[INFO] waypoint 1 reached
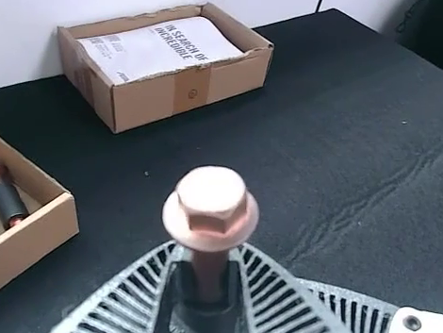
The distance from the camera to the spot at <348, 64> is 55.4 cm.
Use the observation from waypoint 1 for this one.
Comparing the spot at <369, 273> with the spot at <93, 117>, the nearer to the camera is the spot at <369, 273>.
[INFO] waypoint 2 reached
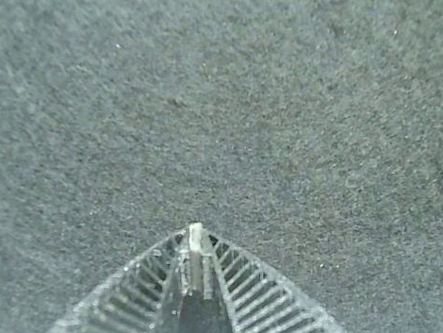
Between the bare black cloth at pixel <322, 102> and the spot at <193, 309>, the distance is 7.7 cm.
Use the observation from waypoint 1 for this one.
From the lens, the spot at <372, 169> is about 41.5 cm away.
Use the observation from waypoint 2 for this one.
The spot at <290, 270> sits 13.9 cm from the camera.
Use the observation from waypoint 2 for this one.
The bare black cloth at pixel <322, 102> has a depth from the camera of 14.1 cm.
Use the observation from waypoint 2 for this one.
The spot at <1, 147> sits 13.6 cm from the camera.
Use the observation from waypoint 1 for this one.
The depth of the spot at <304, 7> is 66.7 cm.
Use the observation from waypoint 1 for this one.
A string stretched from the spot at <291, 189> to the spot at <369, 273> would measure 9.7 cm.
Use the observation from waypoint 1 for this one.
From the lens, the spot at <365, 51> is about 58.6 cm away.
